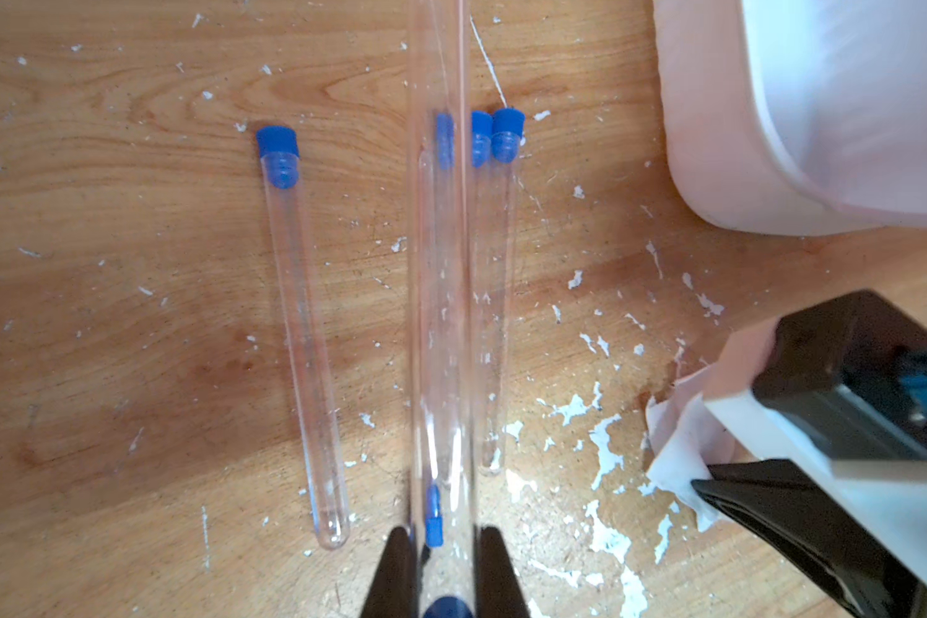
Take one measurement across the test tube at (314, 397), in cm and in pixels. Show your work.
True size ~ 16.5 cm
Opposite edges: (275, 126), (336, 547)
Size in the image = sqrt((336 - 275)**2 + (547 - 126)**2) = 425 px
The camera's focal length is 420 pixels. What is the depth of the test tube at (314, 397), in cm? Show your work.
Distance = focal length * true size / size in the image = 420 * 16.5 / 425 = 16.3 cm
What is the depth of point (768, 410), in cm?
12.8
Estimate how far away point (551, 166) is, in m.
0.22
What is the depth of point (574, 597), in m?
0.20
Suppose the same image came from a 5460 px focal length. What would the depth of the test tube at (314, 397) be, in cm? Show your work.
Distance = focal length * true size / size in the image = 5460 * 16.5 / 425 = 212.0 cm
